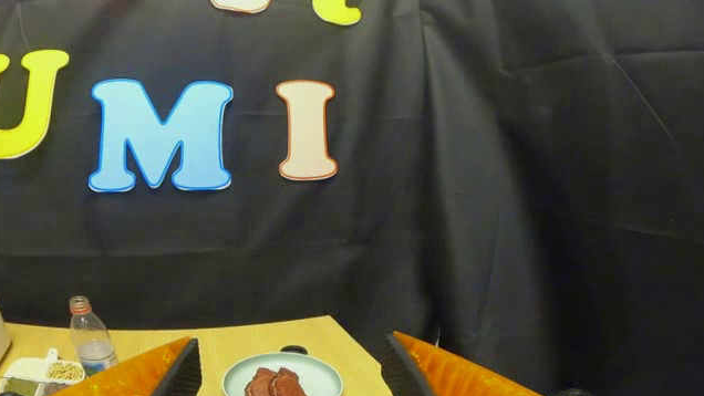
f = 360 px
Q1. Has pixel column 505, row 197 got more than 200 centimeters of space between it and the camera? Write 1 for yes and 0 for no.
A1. 0

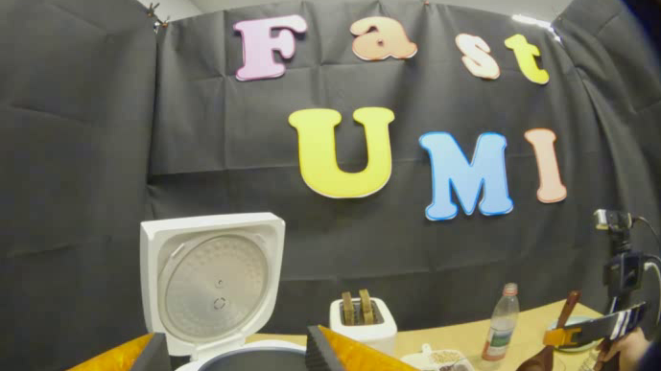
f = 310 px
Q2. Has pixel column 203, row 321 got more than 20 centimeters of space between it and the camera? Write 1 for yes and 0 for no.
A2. 1

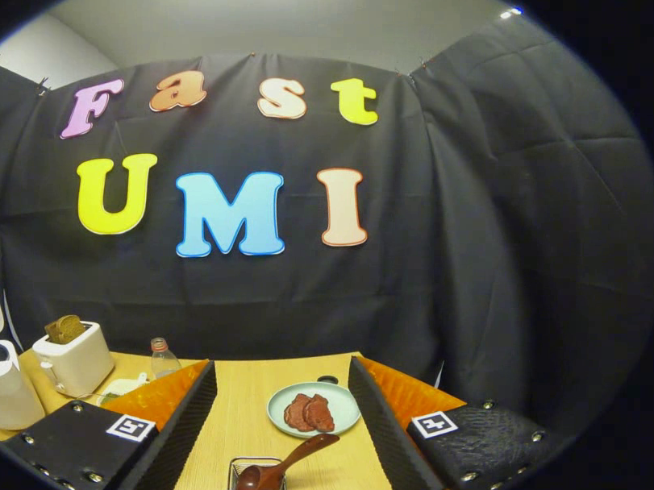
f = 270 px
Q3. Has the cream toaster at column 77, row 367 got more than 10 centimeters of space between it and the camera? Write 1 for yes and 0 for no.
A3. 1

